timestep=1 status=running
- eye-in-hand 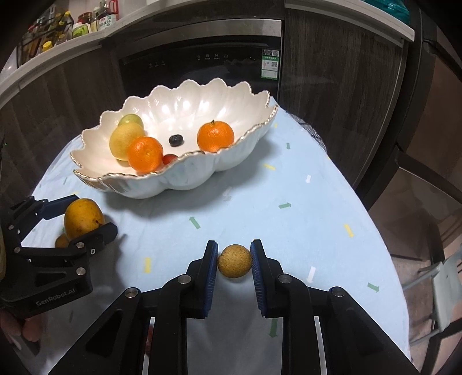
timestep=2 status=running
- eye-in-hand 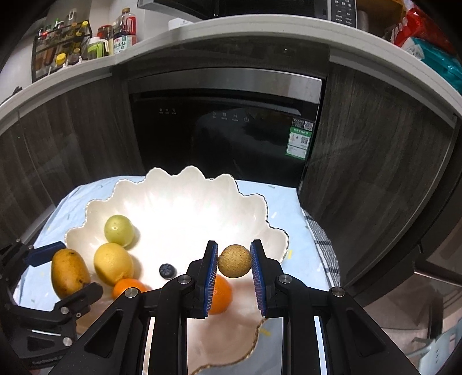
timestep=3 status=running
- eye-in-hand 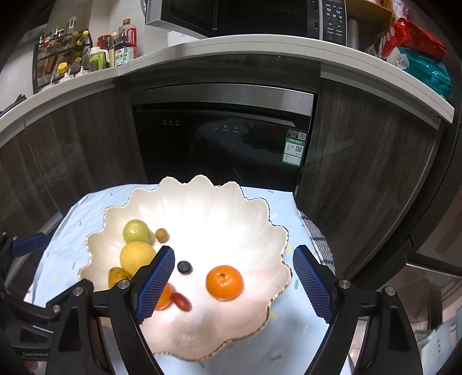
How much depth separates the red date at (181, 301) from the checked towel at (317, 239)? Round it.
Something like 4 inches.
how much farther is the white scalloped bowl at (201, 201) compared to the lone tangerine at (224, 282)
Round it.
Something like 4 inches.
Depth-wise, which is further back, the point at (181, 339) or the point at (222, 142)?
Looks like the point at (222, 142).
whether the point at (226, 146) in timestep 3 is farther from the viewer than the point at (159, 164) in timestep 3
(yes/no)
No
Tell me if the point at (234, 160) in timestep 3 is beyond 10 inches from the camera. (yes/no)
Yes
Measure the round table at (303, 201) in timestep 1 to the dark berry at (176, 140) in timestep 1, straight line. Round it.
approx 7 inches
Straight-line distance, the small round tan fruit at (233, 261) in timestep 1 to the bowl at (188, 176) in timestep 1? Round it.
Looks like 3 inches.
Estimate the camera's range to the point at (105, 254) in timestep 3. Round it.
About 8 inches.
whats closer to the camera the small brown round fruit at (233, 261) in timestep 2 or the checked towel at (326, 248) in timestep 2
The small brown round fruit is in front.
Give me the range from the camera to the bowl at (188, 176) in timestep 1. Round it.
6 inches, roughly.
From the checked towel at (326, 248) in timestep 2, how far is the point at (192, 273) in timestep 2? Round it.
Approximately 9 inches.
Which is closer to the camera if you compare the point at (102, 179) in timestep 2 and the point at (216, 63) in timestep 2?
The point at (216, 63) in timestep 2 sits closer.
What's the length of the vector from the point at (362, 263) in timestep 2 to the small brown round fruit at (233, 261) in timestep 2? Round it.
I'd say 22 inches.
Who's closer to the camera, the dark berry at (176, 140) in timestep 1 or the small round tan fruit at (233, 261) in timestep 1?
That's the small round tan fruit.
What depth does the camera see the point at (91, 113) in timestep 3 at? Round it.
It's about 16 inches away.
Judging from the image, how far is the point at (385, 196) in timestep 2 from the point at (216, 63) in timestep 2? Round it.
Looks like 19 inches.
